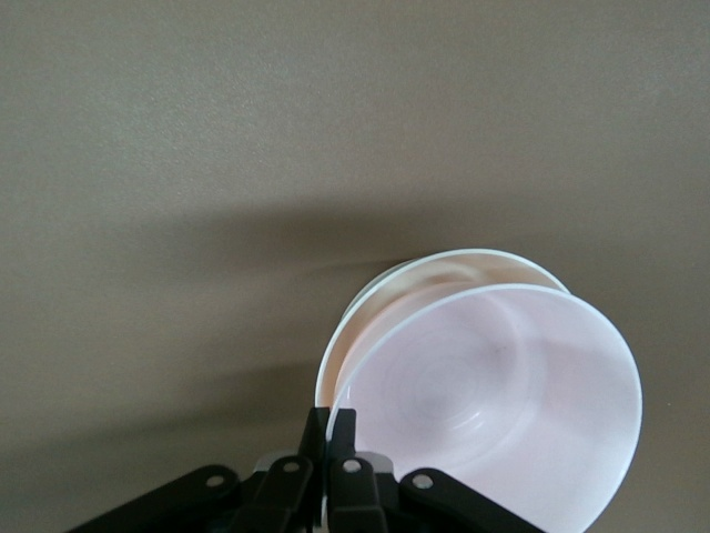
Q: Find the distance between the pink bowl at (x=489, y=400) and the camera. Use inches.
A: 8.1 inches
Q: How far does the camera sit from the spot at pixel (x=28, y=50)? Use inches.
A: 6.4 inches
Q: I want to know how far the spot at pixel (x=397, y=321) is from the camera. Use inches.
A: 6.1 inches
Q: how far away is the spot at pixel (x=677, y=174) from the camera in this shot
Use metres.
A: 0.217 metres
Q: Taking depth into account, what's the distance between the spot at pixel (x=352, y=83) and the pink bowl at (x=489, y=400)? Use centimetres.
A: 15.8 centimetres
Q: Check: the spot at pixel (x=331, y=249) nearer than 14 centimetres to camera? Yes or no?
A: no
